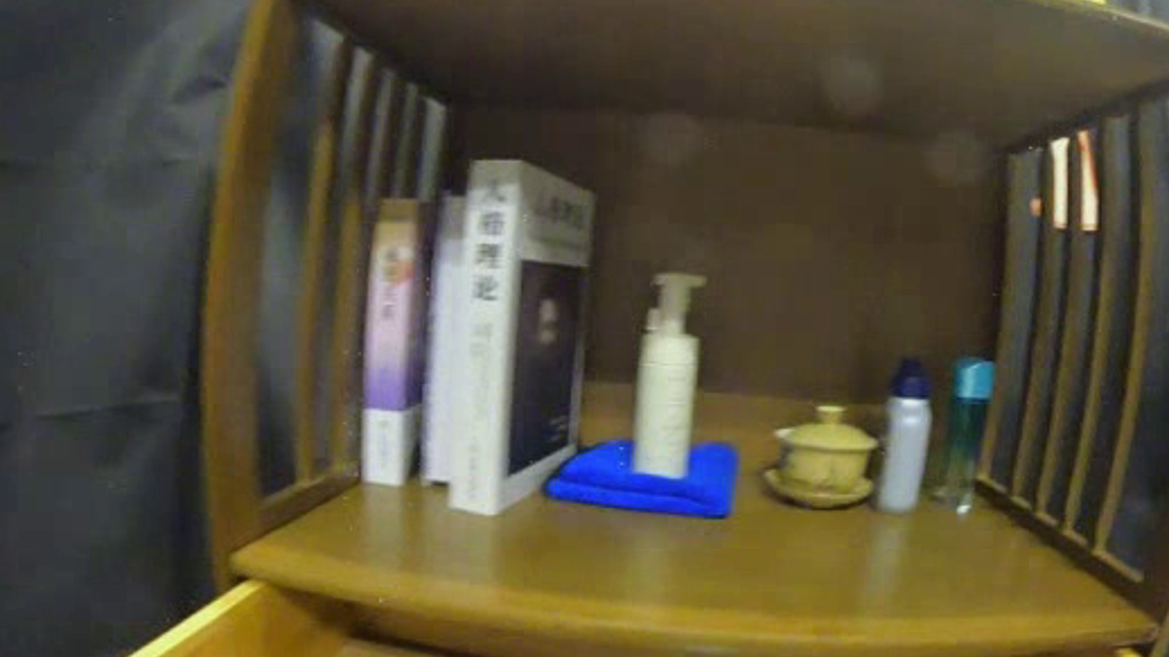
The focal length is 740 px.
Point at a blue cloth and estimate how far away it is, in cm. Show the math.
Position in the image: (601, 477)
Edges: (552, 477), (734, 481)
Apparent span = √((734 − 552)² + (481 − 477)²) = 182 px
Physical span ≈ 14.1 cm
Depth = focal length × physical span ÷ apparent span = 740 × 14.1 ÷ 182 = 57.3 cm
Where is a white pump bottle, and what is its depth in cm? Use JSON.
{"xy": [671, 346], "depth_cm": 57.7}
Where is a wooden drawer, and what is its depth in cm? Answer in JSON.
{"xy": [289, 651], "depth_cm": 39.7}
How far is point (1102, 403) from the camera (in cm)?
44.1
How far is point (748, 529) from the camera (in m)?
0.51
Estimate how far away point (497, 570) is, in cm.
40.9
